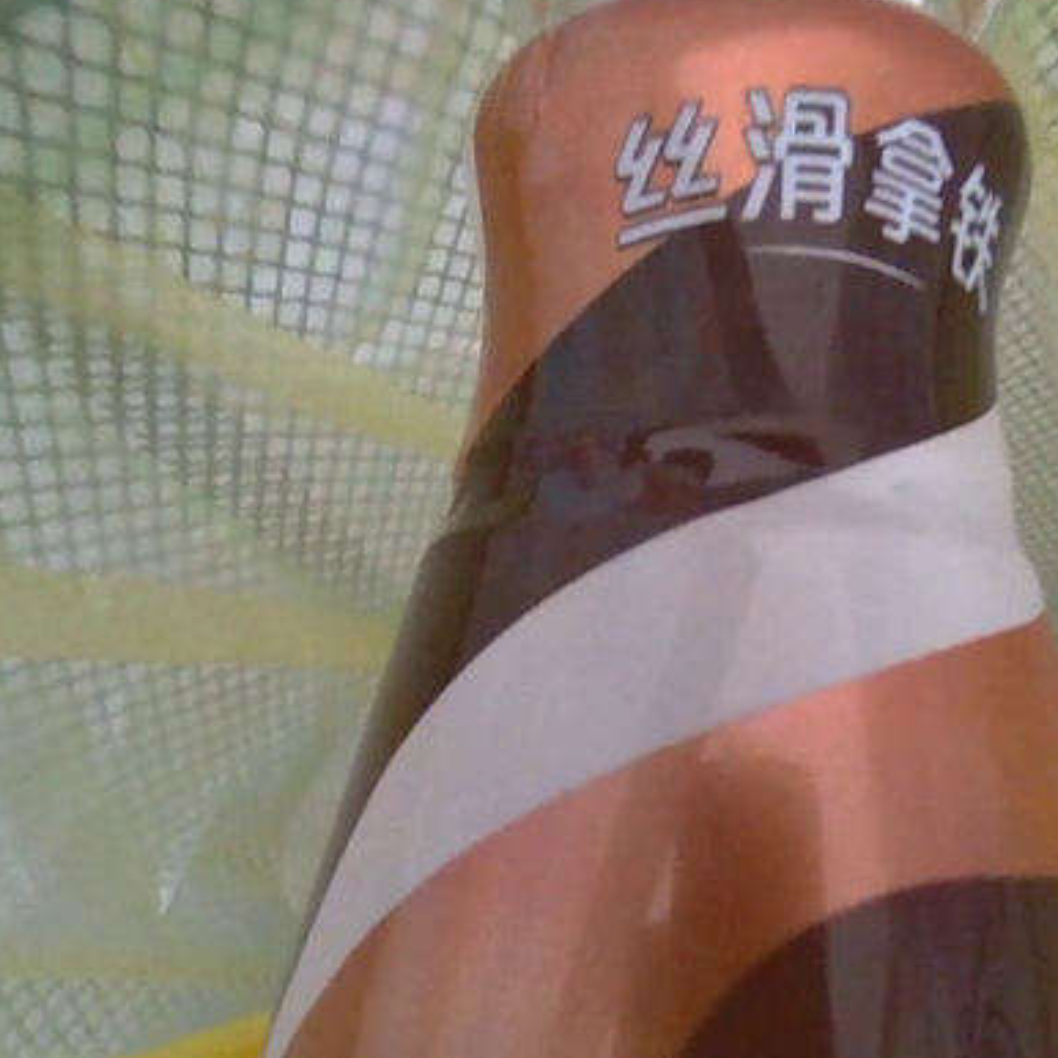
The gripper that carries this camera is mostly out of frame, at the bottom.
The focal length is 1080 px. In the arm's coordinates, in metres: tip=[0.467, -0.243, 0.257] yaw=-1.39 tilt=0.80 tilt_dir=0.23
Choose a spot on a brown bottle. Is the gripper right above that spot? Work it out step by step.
Brown bottle: at (711, 979)
Spot straight below the gripper: (689, 1049)
Offset right in the image: about 0.004 m
Offset up in the image: about 0.003 m
Image right, in the arm's axes = (cos(yaw), sin(yaw)) = (cos(-1.39), sin(-1.39)) = (0.180, -0.984)
Image up, in the arm's axes = (-sin(yaw), cos(yaw)) = (0.984, 0.180)
Move = offset right * image right + offset up * image up = 0.004 * (0.180, -0.984) + 0.003 * (0.984, 0.180) = (0.004, -0.003) m
Target = tip + move = (0.467, -0.243) + (0.004, -0.003) = (0.471, -0.246) m
Length of the move = sqrt(0.004^2 + (-0.003)^2) = 0.005 m
Lined up (within 0.02 m)? 0.005 < 0.02, so yes
